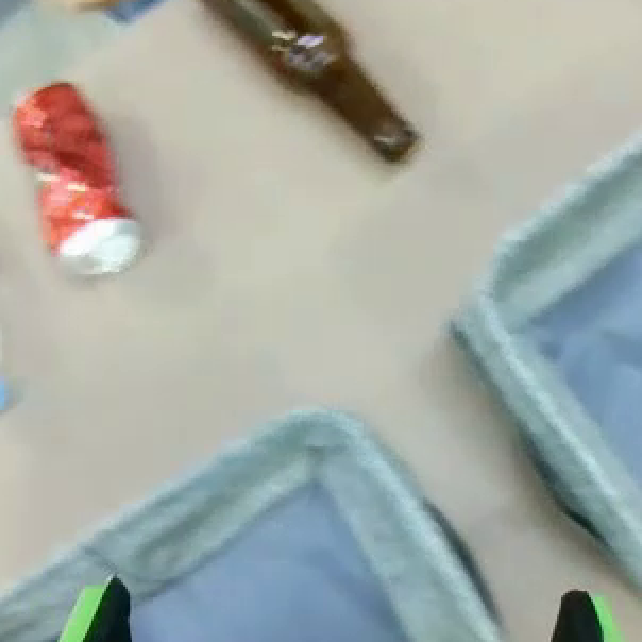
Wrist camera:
[request] Grasp planning: width of the dented red can?
[reply] 5.0cm
[request] What's the distance to the dented red can from the camera position?
[reply] 44.2cm
